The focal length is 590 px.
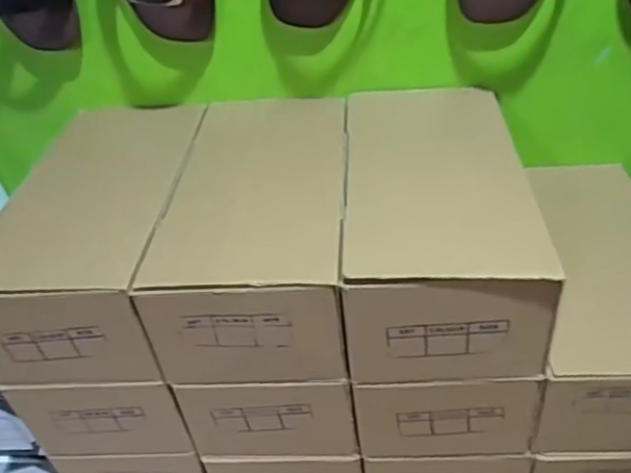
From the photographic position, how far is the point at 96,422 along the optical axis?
1.631 ft

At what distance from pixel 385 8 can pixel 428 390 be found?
1.098 feet

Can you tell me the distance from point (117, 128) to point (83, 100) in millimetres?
66

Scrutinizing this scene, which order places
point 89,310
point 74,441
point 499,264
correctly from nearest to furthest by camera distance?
point 499,264 < point 89,310 < point 74,441

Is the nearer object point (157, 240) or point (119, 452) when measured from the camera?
point (157, 240)

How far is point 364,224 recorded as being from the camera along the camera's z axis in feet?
1.388

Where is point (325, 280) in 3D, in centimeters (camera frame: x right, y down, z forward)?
(0.6, 2.8, 38.2)

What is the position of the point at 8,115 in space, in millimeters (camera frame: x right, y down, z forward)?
(-329, -130, 637)

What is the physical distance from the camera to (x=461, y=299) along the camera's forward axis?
1.254 feet

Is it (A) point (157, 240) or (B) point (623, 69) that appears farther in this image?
(B) point (623, 69)

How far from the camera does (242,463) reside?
1.720ft

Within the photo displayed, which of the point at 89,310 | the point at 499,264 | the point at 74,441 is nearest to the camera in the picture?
the point at 499,264

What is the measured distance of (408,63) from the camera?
56.9cm

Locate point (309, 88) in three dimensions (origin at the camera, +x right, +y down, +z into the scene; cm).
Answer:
(-0.6, -14.5, 58.1)

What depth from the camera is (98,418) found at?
1.614 ft

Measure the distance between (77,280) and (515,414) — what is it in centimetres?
33.4

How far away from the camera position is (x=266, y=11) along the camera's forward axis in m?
0.540

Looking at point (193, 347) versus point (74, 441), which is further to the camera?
point (74, 441)

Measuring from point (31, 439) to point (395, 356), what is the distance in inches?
13.40

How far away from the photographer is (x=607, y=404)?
44.4cm

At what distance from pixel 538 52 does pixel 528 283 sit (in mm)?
283

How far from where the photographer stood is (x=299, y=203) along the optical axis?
452 millimetres

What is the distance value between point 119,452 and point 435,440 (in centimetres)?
27.4
